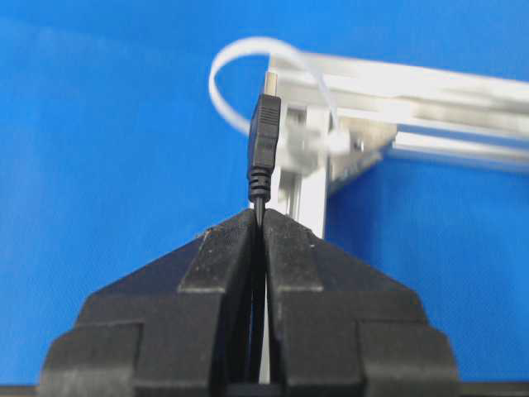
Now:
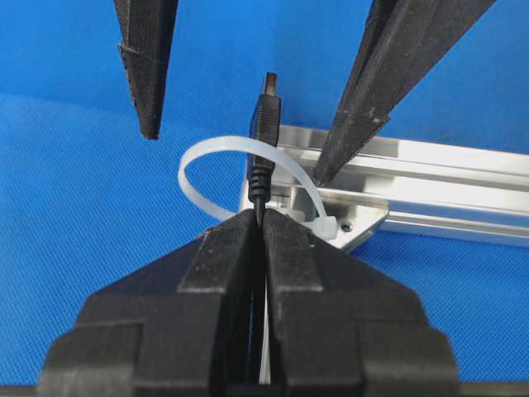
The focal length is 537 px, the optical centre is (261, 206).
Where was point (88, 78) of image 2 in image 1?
[114, 13]
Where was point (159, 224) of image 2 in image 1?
[182, 146]
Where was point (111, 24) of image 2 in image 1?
out of view
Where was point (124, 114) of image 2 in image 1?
[149, 47]
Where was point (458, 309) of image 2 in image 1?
[458, 226]
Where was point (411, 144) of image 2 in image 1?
[418, 72]
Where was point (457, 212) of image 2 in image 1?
[460, 135]
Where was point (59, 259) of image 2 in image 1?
[92, 174]
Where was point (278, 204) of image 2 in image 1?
[295, 124]
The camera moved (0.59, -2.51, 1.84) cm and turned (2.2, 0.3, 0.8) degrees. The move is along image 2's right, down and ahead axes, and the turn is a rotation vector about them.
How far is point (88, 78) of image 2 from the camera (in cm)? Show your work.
In image 1: (114, 13)
Lens distortion: small
With the camera's turn undone = (114, 13) rotated by (-2.2, -0.3, -0.8) degrees = (110, 38)
Disparity in y = 38 - 78 = -40 px
Pixels from centre = 38 - 206 = -168 px
Depth = (focal length * move down - pixels from centre * move ahead) / disparity = (537 * (-2.51) - (-168) * 1.84) / (-40) = (-1347.87 - (-309.12)) / (-40) = -1038.75 / (-40) = 26.0 cm
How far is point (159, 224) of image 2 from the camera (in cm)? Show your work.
In image 1: (182, 146)
Lens distortion: small
With the camera's turn undone = (182, 146) rotated by (-2.2, -0.3, -0.8) degrees = (179, 168)
Disparity in y = 168 - 224 = -56 px
Pixels from centre = 168 - 206 = -38 px
Depth = (focal length * move down - pixels from centre * move ahead) / disparity = (537 * (-2.51) - (-38) * 1.84) / (-56) = (-1347.87 - (-69.92)) / (-56) = -1277.95 / (-56) = 22.8 cm
